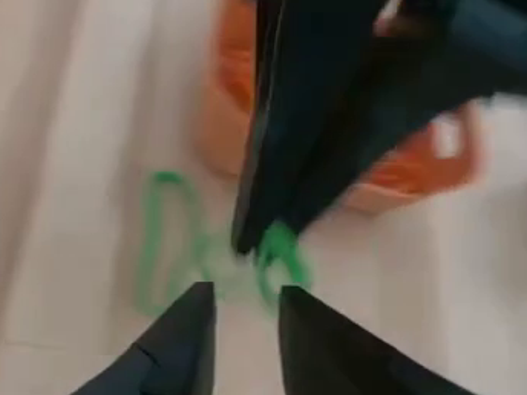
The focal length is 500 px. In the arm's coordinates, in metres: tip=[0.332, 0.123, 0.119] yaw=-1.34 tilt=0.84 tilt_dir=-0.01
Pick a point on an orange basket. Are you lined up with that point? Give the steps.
Orange basket: pixel (417, 173)
Spot straight below the gripper: (154, 379)
Offset right in the picture: about 0.148 m
Offset up in the picture: about 0.119 m
Picture right, in the arm's axes = (cos(yaw), sin(yaw)) = (cos(-1.34), sin(-1.34)) = (0.229, -0.973)
Picture up, in the arm's axes = (-sin(yaw), cos(yaw)) = (0.973, 0.229)
Move = offset right * picture right + offset up * picture up = 0.148 * (0.229, -0.973) + 0.119 * (0.973, 0.229) = (0.150, -0.117) m
Target = tip + move = (0.332, 0.123) + (0.150, -0.117) = (0.482, 0.006) m
Length of the move = sqrt(0.150^2 + (-0.117)^2) = 0.190 m
Lined up (within 0.02 m)? 0.190 >= 0.02, so no
